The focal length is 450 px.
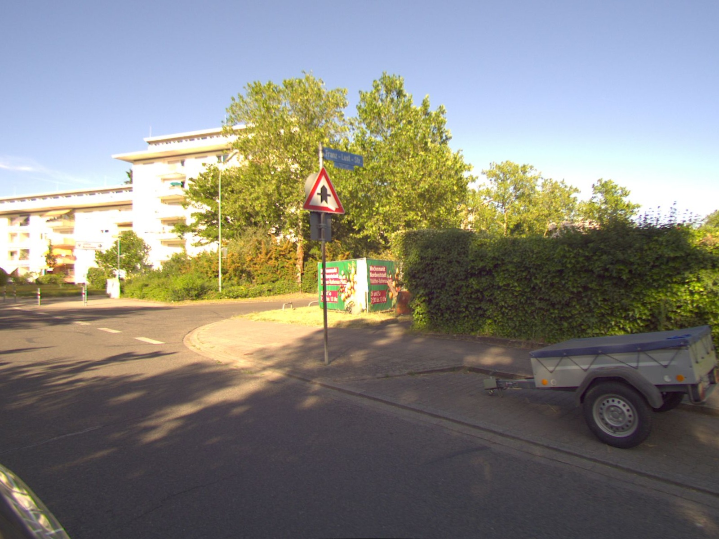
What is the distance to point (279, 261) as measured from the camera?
1217 inches

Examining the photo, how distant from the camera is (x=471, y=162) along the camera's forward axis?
73.9 ft

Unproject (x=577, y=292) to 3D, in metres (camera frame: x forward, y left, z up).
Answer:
(7.80, -3.86, -0.40)

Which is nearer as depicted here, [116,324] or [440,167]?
[116,324]

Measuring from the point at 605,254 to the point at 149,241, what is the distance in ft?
211

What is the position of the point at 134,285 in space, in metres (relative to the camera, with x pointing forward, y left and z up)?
(30.09, 14.79, -1.02)

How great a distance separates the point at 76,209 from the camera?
70198mm

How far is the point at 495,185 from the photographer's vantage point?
47.4m

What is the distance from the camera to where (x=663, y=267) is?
6.78 metres

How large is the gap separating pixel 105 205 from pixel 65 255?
32.1 feet

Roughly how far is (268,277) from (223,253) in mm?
3410

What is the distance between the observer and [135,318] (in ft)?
42.0

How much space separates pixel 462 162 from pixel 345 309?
512 inches

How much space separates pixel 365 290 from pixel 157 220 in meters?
54.8

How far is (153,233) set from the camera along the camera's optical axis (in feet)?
204

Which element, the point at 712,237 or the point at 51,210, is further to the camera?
the point at 51,210

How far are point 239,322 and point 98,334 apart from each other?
9.53 ft

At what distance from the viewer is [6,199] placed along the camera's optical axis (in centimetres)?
7814

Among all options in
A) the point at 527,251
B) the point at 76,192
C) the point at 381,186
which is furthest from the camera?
the point at 76,192

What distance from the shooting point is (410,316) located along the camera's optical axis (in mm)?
10162

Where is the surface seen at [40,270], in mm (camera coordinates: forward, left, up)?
(66111, 45870, -114)

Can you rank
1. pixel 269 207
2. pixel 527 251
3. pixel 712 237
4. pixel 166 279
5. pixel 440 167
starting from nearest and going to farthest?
pixel 712 237, pixel 527 251, pixel 440 167, pixel 166 279, pixel 269 207

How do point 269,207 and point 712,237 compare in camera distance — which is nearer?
point 712,237
